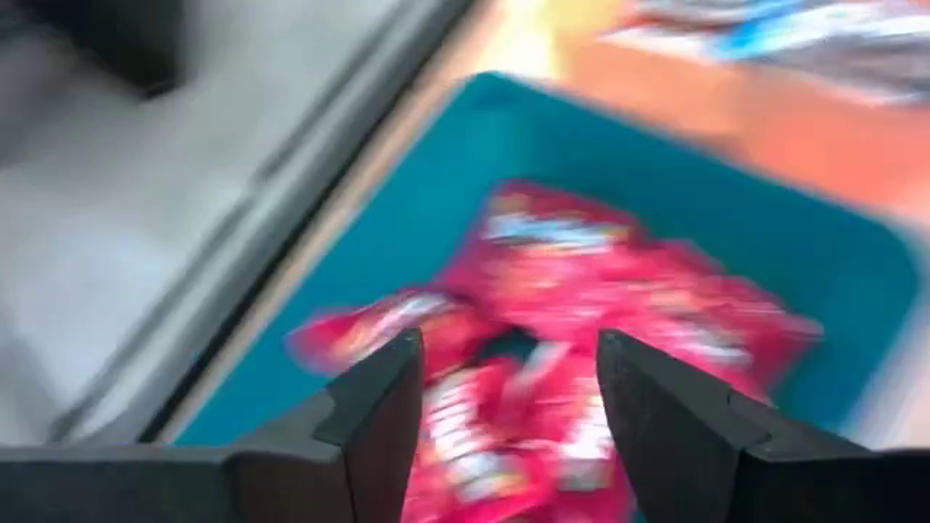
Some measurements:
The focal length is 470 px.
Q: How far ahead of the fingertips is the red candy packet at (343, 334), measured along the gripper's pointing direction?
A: That'd be 0.085 meters.
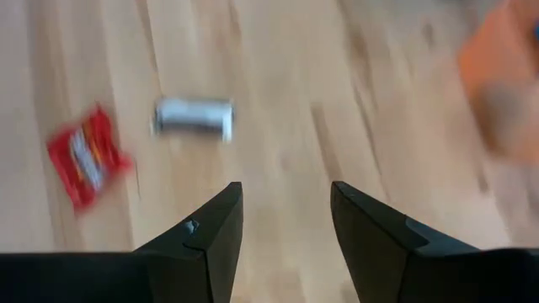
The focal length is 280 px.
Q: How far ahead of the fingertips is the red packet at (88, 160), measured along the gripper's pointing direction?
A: That'd be 0.119 meters.
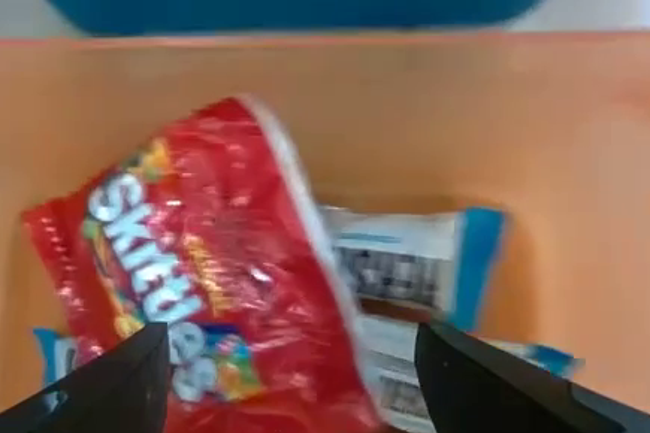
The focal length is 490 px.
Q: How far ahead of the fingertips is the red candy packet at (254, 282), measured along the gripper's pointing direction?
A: That'd be 0.012 meters.
